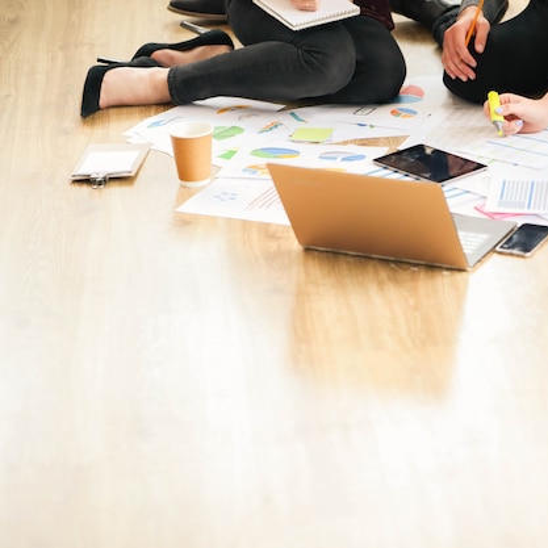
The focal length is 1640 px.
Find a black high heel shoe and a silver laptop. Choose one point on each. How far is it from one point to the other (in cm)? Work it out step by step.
Black high heel shoe: pixel (188, 44), depth ≈ 379.7 cm
Silver laptop: pixel (381, 217), depth ≈ 289.9 cm
Difference across the image ≈ 63.4 cm
Depth difference = 379.7 − 289.9 = 89.8 cm
Straight-line distance = √(difference across the image² + depth difference²) = √(63.4² + 89.8²) = 109.9 cm
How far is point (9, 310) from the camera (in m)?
2.859
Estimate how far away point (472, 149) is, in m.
3.394
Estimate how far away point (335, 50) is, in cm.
353.6
